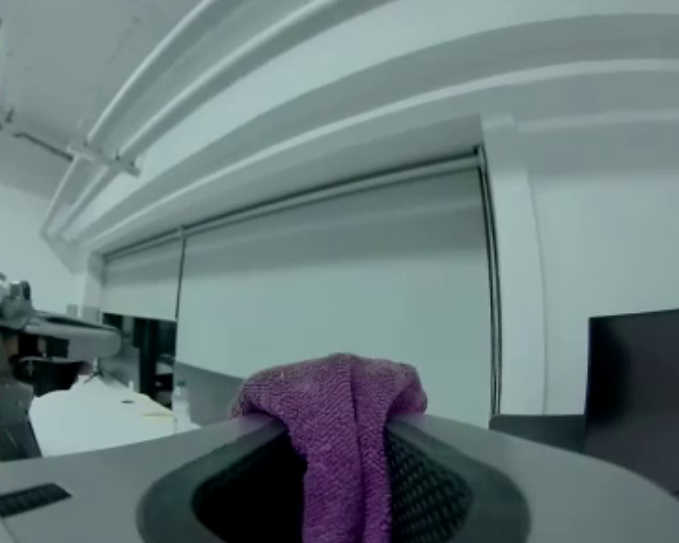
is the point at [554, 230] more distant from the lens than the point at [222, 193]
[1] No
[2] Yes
[1] No

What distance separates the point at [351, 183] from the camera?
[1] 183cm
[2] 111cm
[2] 111cm

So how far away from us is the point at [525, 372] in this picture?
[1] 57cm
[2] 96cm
[1] 57cm

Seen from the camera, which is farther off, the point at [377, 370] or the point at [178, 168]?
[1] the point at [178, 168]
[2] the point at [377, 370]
[1] the point at [178, 168]

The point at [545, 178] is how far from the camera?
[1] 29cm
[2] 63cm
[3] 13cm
[2] 63cm

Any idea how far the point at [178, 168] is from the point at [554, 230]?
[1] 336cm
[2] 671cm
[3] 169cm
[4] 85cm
[3] 169cm

